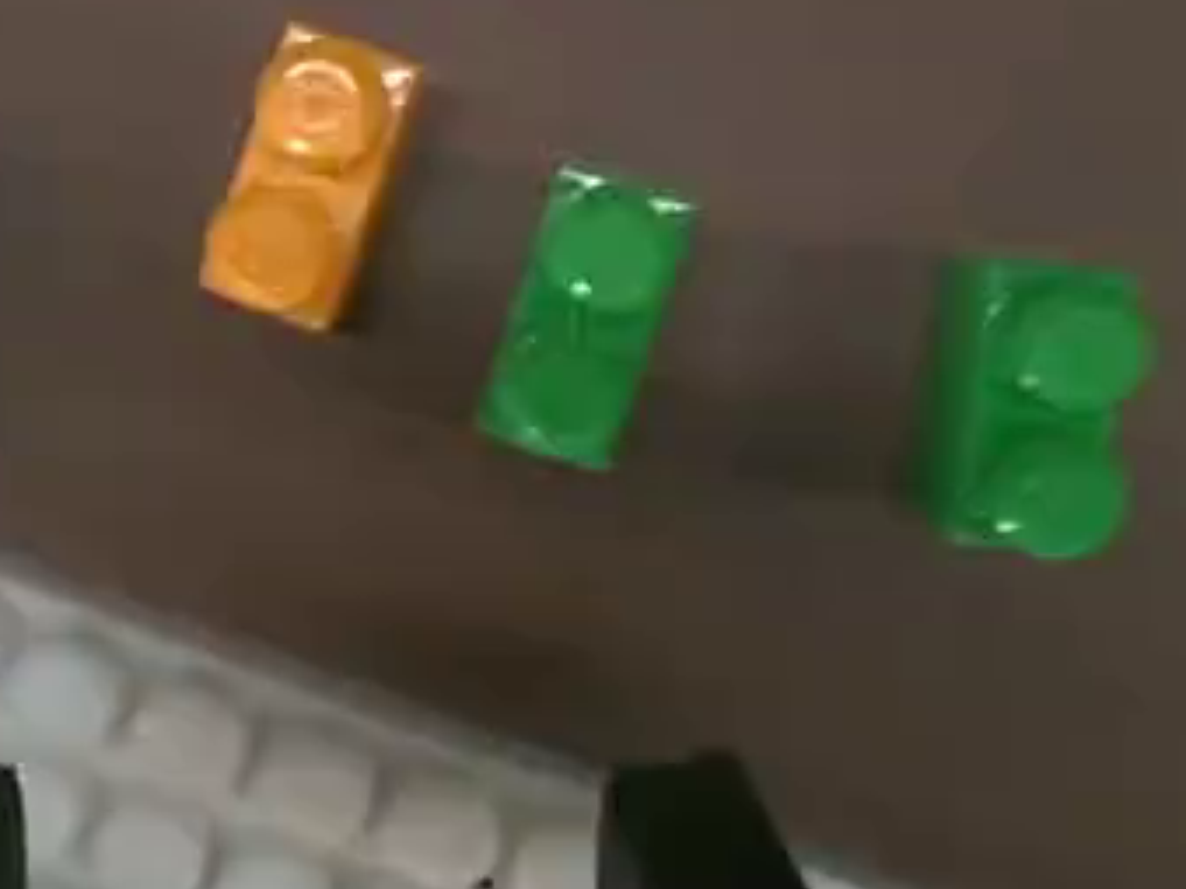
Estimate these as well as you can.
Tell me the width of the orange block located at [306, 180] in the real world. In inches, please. 1.3in.
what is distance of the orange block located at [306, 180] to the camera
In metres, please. 0.290m.
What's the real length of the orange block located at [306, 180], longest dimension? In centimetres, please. 5.9cm.
